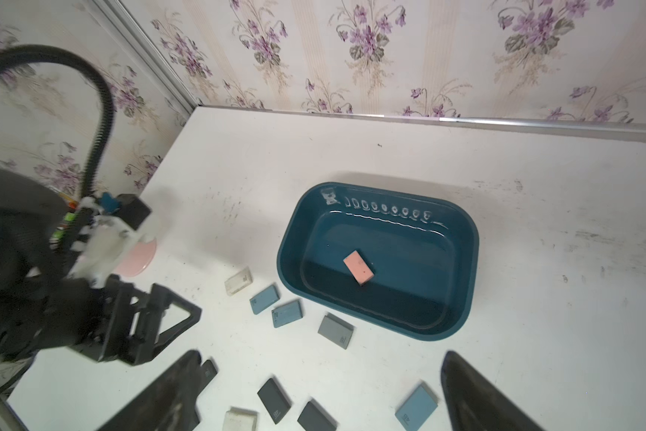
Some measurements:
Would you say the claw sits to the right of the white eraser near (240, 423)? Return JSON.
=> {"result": true}
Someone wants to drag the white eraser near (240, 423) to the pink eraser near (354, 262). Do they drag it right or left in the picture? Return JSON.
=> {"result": "right"}
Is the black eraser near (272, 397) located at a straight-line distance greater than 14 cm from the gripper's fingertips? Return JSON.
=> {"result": true}
